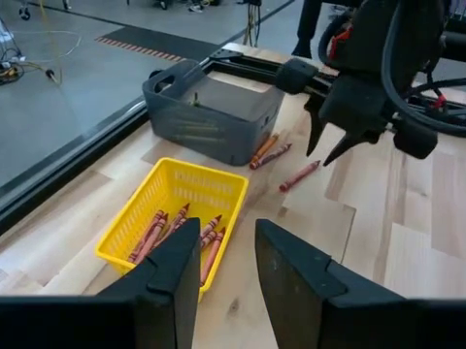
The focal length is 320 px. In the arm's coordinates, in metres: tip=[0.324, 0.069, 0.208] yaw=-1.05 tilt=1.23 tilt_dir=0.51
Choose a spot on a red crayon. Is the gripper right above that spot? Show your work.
Red crayon: at (313, 166)
Where the gripper would land: below the image
Error right in the image ≈ 0.158 m
Error up in the image ≈ 0.294 m
Image right, in the arm's axes = (cos(yaw), sin(yaw)) = (cos(-1.05), sin(-1.05)) = (0.498, -0.867)
Image up, in the arm's axes = (-sin(yaw), cos(yaw)) = (0.867, 0.498)
Move = error right * image right + error up * image up = 0.158 * (0.498, -0.867) + 0.294 * (0.867, 0.498) = (0.334, 0.009) m
New position = tip + move = (0.324, 0.069) + (0.334, 0.009) = (0.658, 0.078) m
Distance to move = sqrt(0.334^2 + 0.009^2) = 0.334 m
Lined up (within 0.02 m)? 0.334 >= 0.02, so no
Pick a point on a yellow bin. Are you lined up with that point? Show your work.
Yellow bin: at (180, 183)
Where the gripper would land: below the image
Error right in the image ≈ -0.032 m
Error up in the image ≈ 0.229 m
Image right, in the arm's axes = (cos(yaw), sin(yaw)) = (cos(-1.05), sin(-1.05)) = (0.498, -0.867)
Image up, in the arm's axes = (-sin(yaw), cos(yaw)) = (0.867, 0.498)
Move = error right * image right + error up * image up = -0.032 * (0.498, -0.867) + 0.229 * (0.867, 0.498) = (0.183, 0.142) m
New position = tip + move = (0.324, 0.069) + (0.183, 0.142) = (0.507, 0.211) m
Distance to move = sqrt(0.183^2 + 0.142^2) = 0.232 m
Lined up (within 0.02 m)? 0.232 >= 0.02, so no
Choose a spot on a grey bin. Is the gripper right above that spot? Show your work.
Grey bin: at (222, 127)
Where the gripper would land: below the image
Error right in the image ≈ 0.022 m
Error up in the image ≈ 0.303 m
Image right, in the arm's axes = (cos(yaw), sin(yaw)) = (cos(-1.05), sin(-1.05)) = (0.498, -0.867)
Image up, in the arm's axes = (-sin(yaw), cos(yaw)) = (0.867, 0.498)
Move = error right * image right + error up * image up = 0.022 * (0.498, -0.867) + 0.303 * (0.867, 0.498) = (0.274, 0.132) m
New position = tip + move = (0.324, 0.069) + (0.274, 0.132) = (0.598, 0.201) m
Distance to move = sqrt(0.274^2 + 0.132^2) = 0.304 m
Lined up (within 0.02 m)? 0.304 >= 0.02, so no
